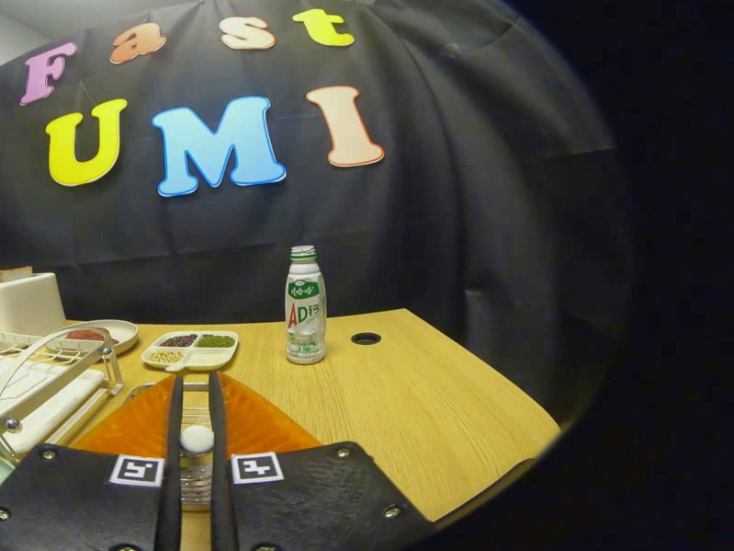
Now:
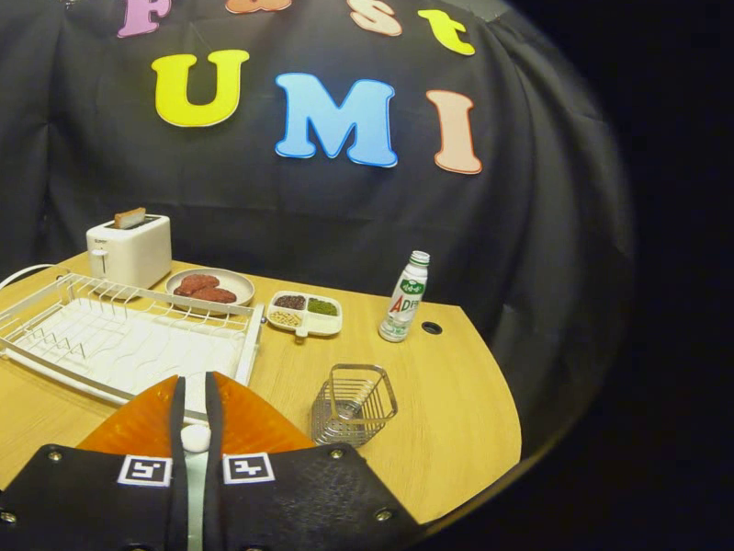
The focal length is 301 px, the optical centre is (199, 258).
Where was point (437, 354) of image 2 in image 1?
[376, 365]
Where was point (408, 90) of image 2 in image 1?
[287, 97]
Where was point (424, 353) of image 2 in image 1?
[356, 368]
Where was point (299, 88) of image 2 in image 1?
[174, 124]
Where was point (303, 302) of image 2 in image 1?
[194, 339]
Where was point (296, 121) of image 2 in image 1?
[175, 158]
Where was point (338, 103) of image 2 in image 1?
[213, 129]
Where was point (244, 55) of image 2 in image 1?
[123, 103]
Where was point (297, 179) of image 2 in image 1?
[186, 217]
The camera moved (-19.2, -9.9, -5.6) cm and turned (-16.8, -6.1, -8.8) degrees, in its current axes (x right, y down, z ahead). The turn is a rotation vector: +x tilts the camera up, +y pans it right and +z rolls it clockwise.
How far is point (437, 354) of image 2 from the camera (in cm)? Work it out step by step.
Match in image 1: (376, 365)
Lens distortion: too large to triangulate
Estimated depth ≈ 41.4 cm
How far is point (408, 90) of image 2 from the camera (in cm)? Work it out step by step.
Match in image 1: (287, 97)
Lens distortion: too large to triangulate
Estimated depth ≈ 56.2 cm
